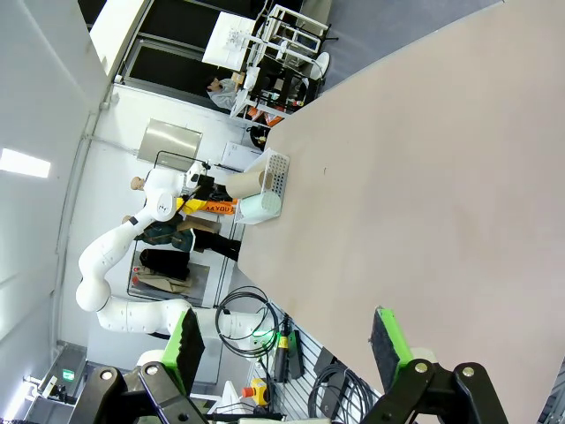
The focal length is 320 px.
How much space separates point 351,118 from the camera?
0.677 metres

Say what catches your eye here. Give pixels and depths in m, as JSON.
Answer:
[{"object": "basket", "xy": [274, 172], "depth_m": 0.914}]

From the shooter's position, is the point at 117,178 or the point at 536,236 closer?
the point at 536,236

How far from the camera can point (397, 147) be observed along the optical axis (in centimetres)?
50.9

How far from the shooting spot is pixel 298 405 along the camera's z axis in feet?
2.824

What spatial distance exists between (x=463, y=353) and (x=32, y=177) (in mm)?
3334

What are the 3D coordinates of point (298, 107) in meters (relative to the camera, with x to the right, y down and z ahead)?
(0.156, -1.194, 3.177)

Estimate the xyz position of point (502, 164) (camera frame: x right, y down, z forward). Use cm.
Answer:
(26.0, -6.8, 31.3)

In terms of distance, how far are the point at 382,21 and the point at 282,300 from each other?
2474 mm

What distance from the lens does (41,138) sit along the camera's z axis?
7.537 ft

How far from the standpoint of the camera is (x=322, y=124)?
2.675 ft

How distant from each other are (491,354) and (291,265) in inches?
22.38

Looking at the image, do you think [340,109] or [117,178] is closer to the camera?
[340,109]

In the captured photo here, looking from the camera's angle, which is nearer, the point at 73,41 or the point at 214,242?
the point at 73,41

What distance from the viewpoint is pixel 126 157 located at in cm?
400.2

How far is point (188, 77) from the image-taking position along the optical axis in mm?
4160

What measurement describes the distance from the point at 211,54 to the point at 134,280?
2.990 meters

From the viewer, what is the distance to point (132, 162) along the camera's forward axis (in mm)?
4039
